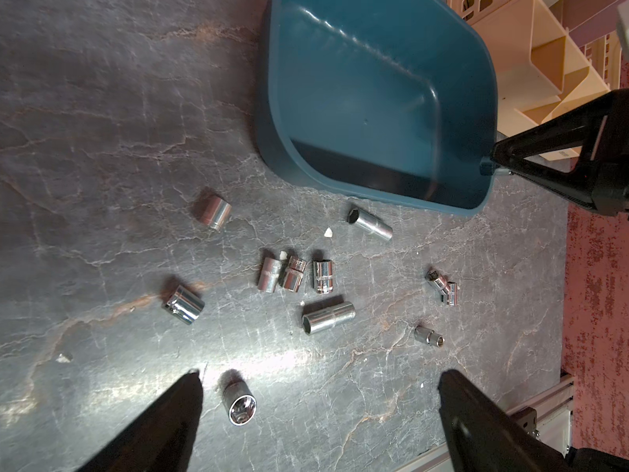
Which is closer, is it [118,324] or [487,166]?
[118,324]

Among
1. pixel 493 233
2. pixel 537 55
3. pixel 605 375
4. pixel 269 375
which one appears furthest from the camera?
pixel 605 375

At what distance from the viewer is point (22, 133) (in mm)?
144

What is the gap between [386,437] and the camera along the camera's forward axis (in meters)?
0.285

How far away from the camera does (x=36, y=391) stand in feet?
0.486

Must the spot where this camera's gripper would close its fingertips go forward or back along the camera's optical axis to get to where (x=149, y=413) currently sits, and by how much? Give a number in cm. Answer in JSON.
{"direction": "back", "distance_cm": 2.1}

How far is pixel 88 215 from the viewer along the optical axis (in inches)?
6.23

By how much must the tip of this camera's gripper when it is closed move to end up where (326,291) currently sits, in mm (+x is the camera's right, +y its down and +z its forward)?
(8, -5, 131)

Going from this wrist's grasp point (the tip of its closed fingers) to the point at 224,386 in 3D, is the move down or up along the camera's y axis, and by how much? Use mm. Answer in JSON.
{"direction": "down", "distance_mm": 55}

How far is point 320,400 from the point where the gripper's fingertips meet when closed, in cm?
17.2

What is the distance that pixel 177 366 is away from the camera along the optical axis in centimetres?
18.3

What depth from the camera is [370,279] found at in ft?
0.891

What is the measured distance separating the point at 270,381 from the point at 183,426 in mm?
144

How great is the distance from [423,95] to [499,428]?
1.041ft

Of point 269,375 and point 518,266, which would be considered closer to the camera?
point 269,375

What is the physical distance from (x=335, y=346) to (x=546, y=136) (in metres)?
0.240

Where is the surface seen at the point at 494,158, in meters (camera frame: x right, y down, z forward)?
(0.158, -0.064, 0.228)

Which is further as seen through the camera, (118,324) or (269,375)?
(269,375)

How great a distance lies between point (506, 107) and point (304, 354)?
1.176ft

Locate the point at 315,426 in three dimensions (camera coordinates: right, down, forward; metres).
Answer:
(0.002, 0.161, 0.240)

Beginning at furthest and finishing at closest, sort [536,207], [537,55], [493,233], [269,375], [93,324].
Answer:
1. [536,207]
2. [493,233]
3. [537,55]
4. [269,375]
5. [93,324]

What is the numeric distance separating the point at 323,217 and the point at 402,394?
21.2 centimetres

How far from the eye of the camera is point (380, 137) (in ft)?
0.885

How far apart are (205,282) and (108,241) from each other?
0.062 meters

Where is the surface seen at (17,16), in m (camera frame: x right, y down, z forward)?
(-0.158, -0.109, 0.143)

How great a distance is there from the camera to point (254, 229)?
20.9 centimetres

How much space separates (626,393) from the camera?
506mm
